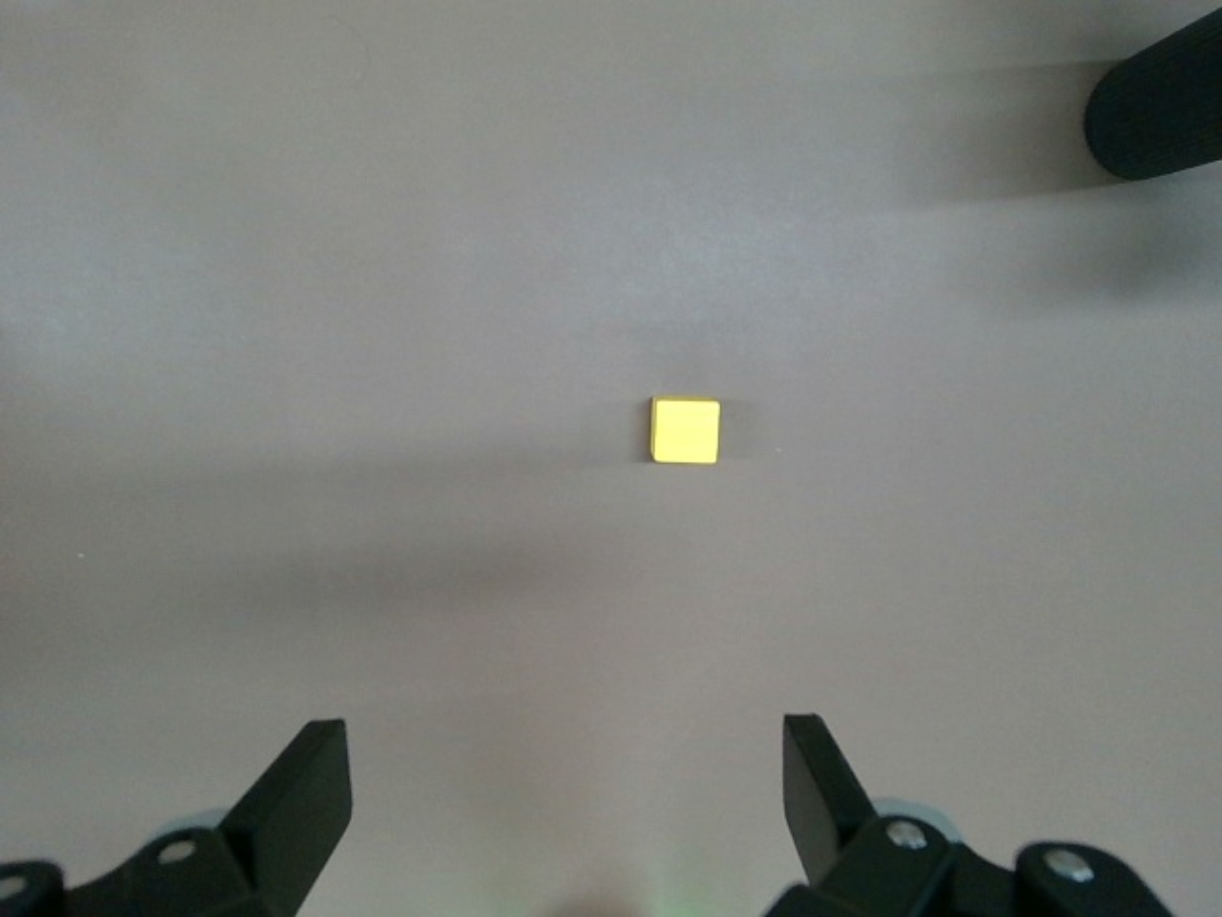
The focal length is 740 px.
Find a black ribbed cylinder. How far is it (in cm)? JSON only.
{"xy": [1156, 109], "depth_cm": 52.7}
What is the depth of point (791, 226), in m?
0.610
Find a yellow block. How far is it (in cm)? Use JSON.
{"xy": [684, 430], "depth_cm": 58.8}
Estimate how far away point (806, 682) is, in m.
0.682
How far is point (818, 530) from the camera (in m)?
0.656
